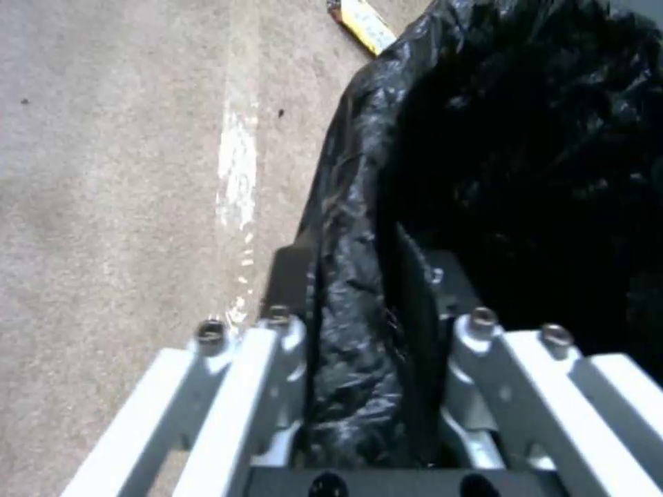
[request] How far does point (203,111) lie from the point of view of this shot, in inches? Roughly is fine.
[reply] Maybe 17 in.
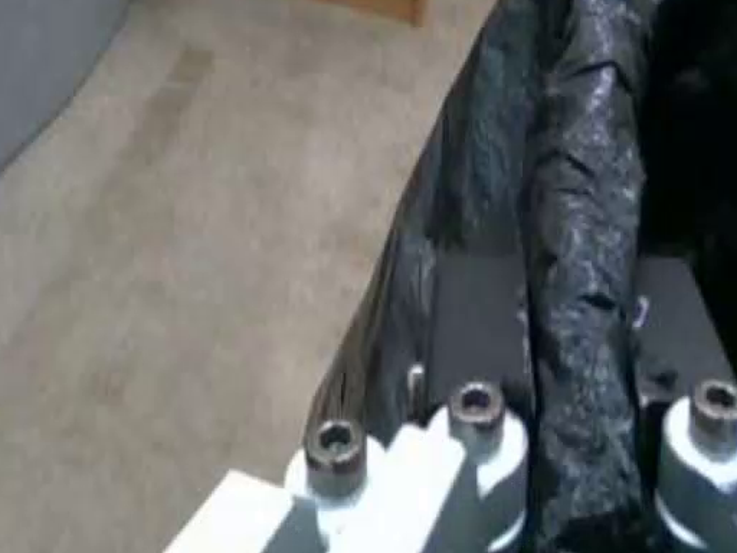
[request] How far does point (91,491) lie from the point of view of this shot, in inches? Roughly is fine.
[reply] Maybe 21 in.
